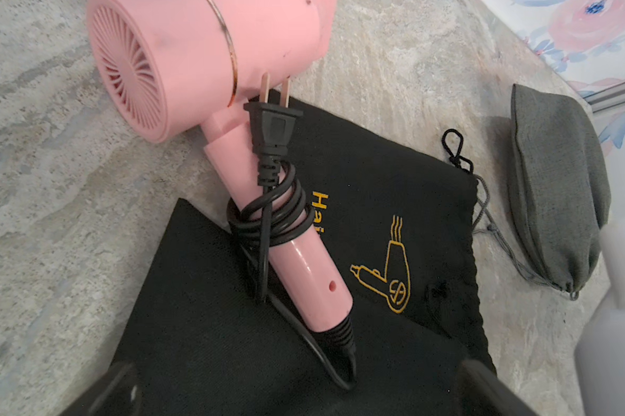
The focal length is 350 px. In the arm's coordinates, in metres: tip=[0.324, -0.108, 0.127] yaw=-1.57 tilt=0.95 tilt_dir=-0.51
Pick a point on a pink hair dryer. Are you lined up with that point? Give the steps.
Pink hair dryer: at (191, 38)
Going straight down, the gripper lands at: (178, 341)
Offset right in the picture ≈ -0.027 m, after correcting for the viewing angle (in raw pixels, the point is right of the landing spot)
Offset up in the picture ≈ 0.118 m
Picture right, in the arm's axes = (cos(yaw), sin(yaw)) = (cos(-1.57), sin(-1.57)) = (0.001, -1.000)
Picture up, in the arm's axes = (-sin(yaw), cos(yaw)) = (1.000, 0.001)
Move = offset right * picture right + offset up * picture up = -0.027 * (0.001, -1.000) + 0.118 * (1.000, 0.001) = (0.118, 0.027) m
Target = tip + move = (0.324, -0.108) + (0.118, 0.027) = (0.442, -0.081) m
Distance to move = sqrt(0.118^2 + 0.027^2) = 0.121 m
Lined up (within 0.02 m)? 0.121 >= 0.02, so no
